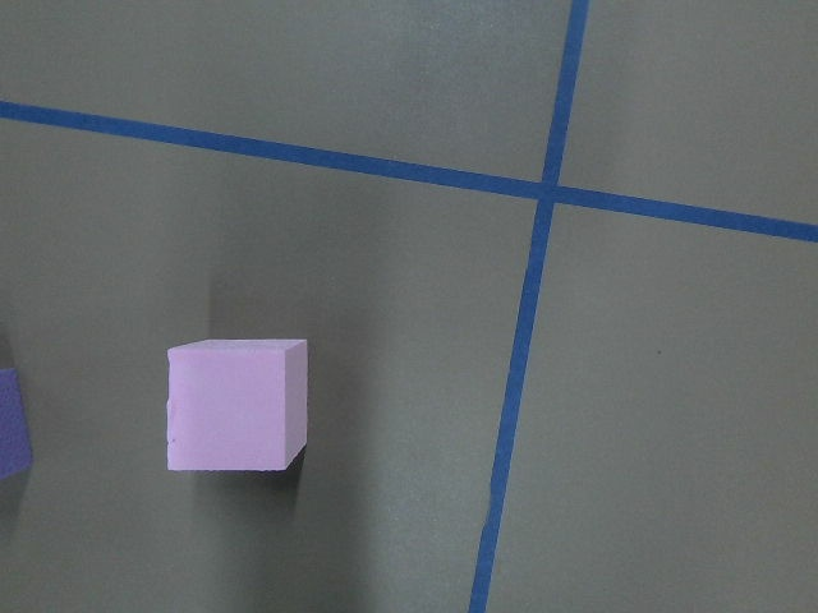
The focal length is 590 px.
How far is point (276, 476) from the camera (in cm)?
36.5
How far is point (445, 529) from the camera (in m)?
0.365
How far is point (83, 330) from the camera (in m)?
0.362
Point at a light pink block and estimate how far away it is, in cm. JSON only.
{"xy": [237, 405], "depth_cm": 29.5}
